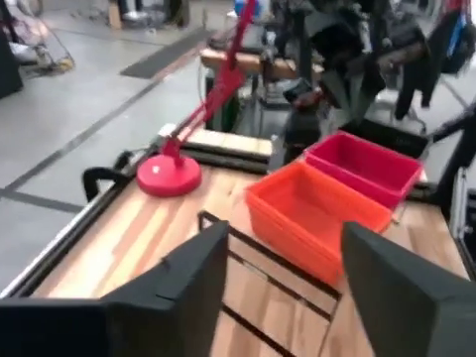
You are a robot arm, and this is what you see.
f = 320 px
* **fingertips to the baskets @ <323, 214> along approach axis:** 13 inches
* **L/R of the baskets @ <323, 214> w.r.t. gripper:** right
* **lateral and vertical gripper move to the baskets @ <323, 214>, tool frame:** right: 3 inches; down: 6 inches
